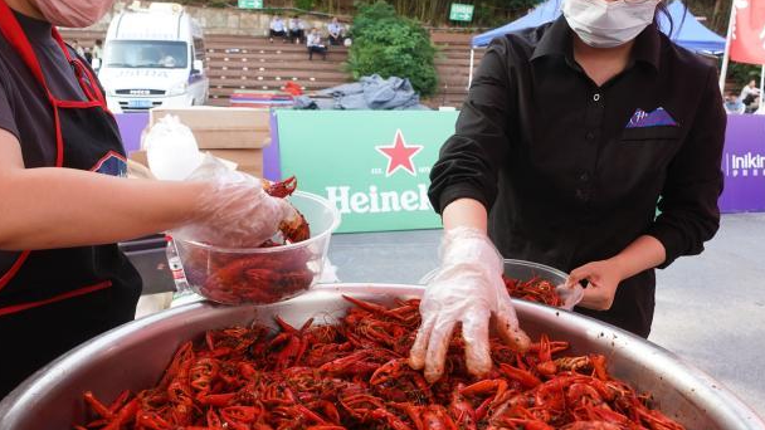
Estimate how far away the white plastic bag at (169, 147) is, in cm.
190.5
